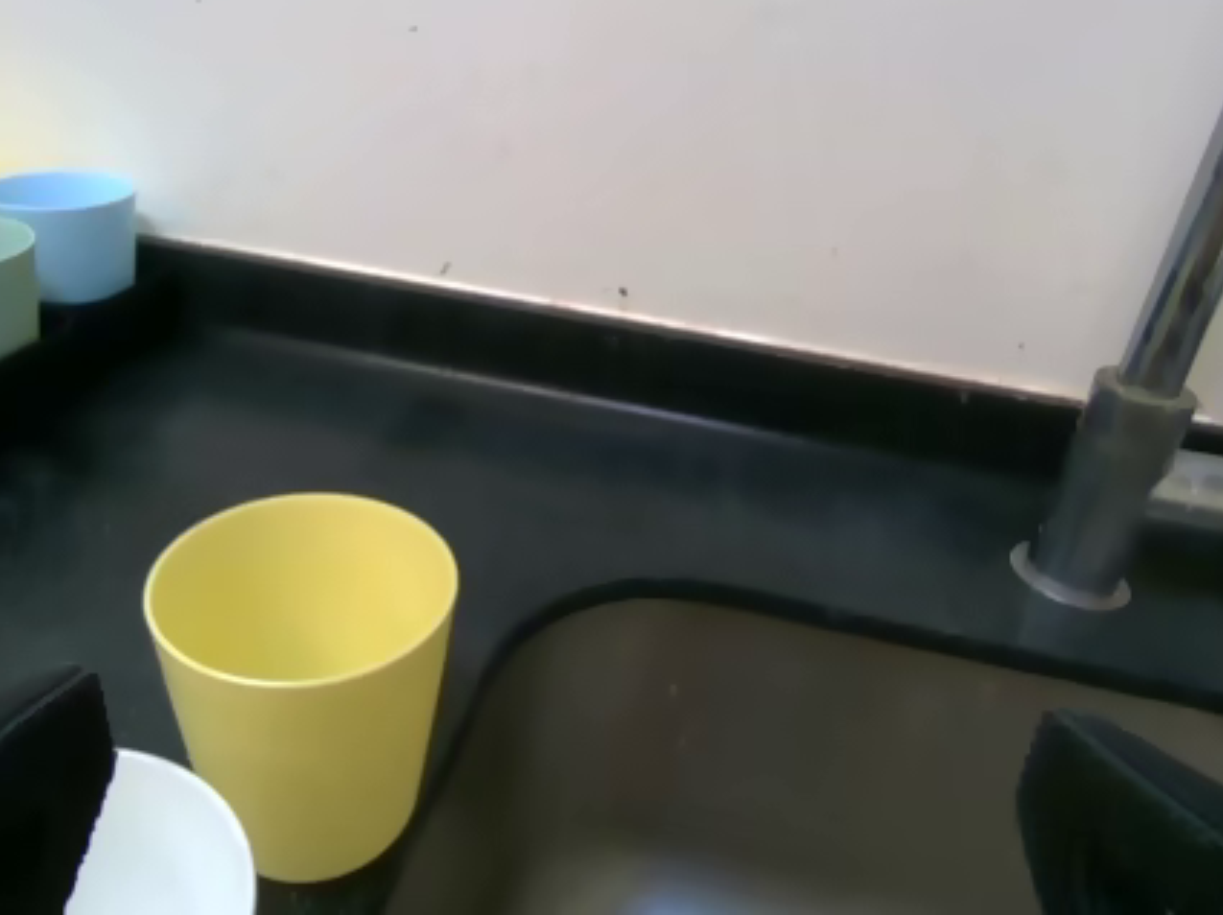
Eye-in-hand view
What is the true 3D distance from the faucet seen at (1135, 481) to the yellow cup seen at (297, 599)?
Approximately 31.4 centimetres.
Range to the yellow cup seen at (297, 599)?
Approximately 27.2 centimetres.
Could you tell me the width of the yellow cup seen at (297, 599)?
Approximately 6.6 centimetres.
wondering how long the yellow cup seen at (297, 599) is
Approximately 9.9 centimetres.
